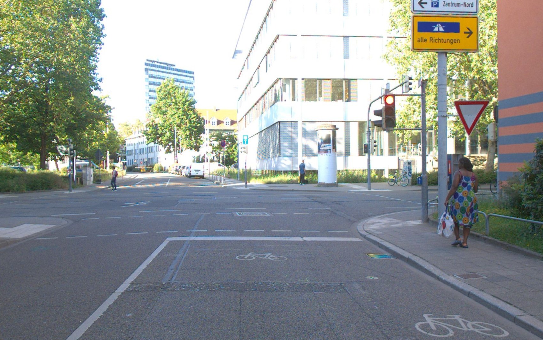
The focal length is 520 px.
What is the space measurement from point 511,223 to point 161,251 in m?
6.90

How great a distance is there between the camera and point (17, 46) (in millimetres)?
30650

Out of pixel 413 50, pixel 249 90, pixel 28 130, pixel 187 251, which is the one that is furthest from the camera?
pixel 249 90

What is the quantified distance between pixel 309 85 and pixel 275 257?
44.6 m

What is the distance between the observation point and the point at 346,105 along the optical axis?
47.9 m

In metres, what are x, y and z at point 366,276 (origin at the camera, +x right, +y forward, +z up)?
(1.38, 7.53, -1.47)

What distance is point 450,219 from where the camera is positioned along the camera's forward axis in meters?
9.51

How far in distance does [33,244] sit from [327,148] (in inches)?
1047

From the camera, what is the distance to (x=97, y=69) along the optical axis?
38.9m

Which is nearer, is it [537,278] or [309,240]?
[537,278]

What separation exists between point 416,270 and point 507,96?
36.1 ft

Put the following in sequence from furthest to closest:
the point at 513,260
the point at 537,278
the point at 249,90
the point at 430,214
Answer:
the point at 249,90
the point at 430,214
the point at 513,260
the point at 537,278

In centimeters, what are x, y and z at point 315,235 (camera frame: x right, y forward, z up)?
(102, 1198, -143)

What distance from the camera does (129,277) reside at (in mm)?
7334

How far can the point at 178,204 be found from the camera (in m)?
20.9

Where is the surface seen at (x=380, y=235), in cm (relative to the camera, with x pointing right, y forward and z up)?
(241, 1154, -140)

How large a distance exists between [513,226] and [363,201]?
38.7ft

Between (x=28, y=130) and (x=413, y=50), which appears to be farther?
(x=28, y=130)

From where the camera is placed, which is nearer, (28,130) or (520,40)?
(520,40)

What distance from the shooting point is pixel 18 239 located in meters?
12.1

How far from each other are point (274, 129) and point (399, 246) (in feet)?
133

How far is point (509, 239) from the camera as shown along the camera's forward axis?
9359 mm

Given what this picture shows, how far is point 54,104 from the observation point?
38.4 m
